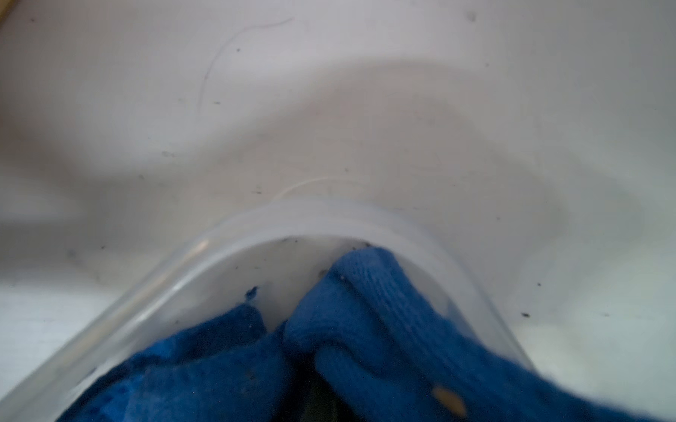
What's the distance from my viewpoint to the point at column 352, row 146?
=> 3.4 in
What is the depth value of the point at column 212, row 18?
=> 3.1 in
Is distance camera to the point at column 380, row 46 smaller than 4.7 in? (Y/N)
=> Y
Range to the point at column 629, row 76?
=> 3.5 in
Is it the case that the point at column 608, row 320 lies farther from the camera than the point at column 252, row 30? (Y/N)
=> Y
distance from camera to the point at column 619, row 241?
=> 3.8 in
